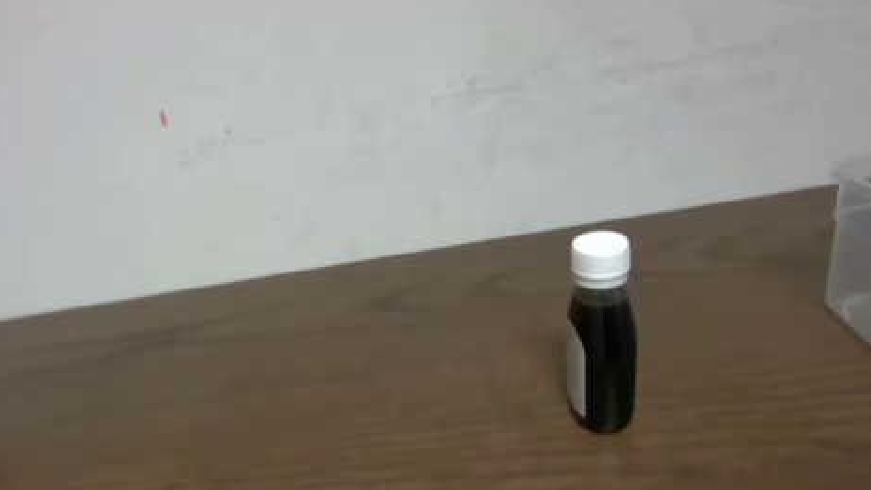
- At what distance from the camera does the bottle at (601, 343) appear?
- 32.9 centimeters
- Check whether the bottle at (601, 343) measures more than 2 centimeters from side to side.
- Yep
